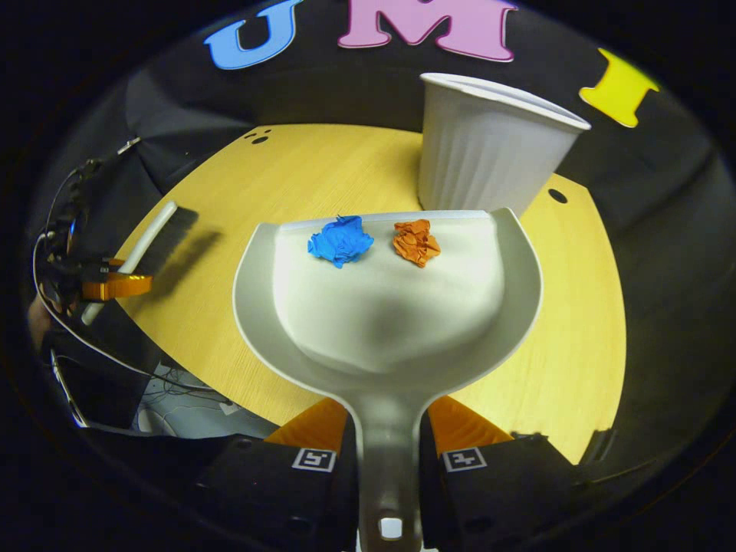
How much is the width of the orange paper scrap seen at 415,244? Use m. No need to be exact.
Around 0.03 meters
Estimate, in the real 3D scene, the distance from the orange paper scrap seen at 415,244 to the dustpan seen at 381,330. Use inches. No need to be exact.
Around 3 inches
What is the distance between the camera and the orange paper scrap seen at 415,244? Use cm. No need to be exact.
Around 17 centimeters
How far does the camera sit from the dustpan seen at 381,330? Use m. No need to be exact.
Around 0.15 meters
